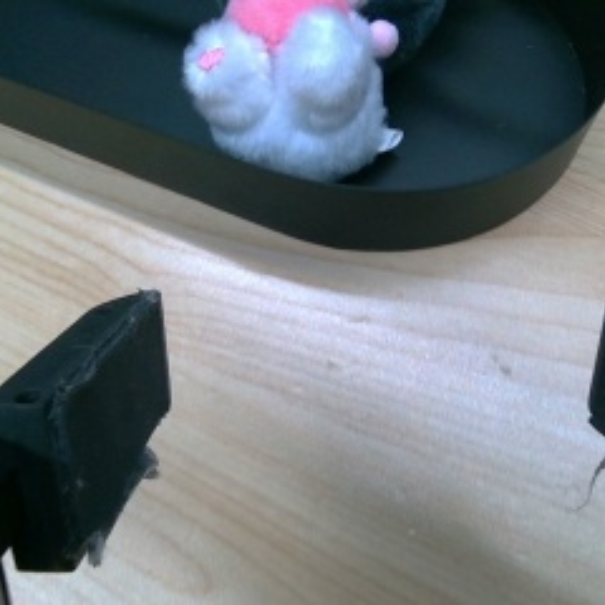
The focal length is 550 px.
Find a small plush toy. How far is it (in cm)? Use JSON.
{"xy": [281, 69], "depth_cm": 13.6}
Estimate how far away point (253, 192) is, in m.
0.157
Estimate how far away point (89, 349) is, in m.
0.076
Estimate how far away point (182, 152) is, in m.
0.155
